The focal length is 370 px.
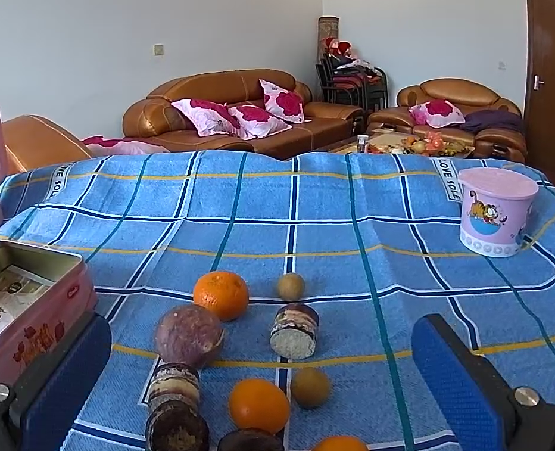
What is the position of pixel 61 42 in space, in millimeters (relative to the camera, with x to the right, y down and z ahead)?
(-1445, -1224, 1920)

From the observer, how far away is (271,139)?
251.1 centimetres

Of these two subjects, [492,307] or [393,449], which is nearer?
[393,449]

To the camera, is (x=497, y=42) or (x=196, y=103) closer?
(x=196, y=103)

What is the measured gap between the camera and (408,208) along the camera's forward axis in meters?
0.472

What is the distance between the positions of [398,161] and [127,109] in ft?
8.195

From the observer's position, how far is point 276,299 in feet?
1.068

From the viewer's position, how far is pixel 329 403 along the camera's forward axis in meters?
0.219

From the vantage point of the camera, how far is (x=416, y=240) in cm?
41.3

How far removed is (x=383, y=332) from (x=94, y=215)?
403mm

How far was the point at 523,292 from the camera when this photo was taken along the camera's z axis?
307 mm

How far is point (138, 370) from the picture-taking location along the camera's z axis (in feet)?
0.789

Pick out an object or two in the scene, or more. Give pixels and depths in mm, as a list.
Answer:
- purple round fruit [189, 333]: 230 mm
- pink lidded tub [496, 211]: 352 mm

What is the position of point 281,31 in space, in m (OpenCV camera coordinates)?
(0.062, -2.112, 3.606)

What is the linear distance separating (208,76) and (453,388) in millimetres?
3035

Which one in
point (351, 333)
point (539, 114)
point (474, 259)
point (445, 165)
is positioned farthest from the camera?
point (539, 114)

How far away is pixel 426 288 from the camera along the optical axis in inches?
12.66

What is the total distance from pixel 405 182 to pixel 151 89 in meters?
2.624
